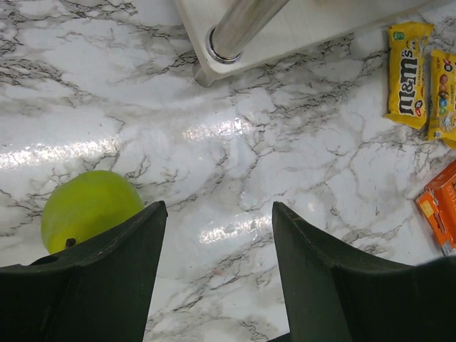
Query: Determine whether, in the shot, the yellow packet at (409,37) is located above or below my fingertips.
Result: Above.
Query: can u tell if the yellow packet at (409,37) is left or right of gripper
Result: Right.
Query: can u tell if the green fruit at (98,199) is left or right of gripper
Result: Left.
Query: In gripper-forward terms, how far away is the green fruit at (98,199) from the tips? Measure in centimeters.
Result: 2.9 cm.
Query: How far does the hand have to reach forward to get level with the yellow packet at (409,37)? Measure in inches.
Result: 10.9 in.
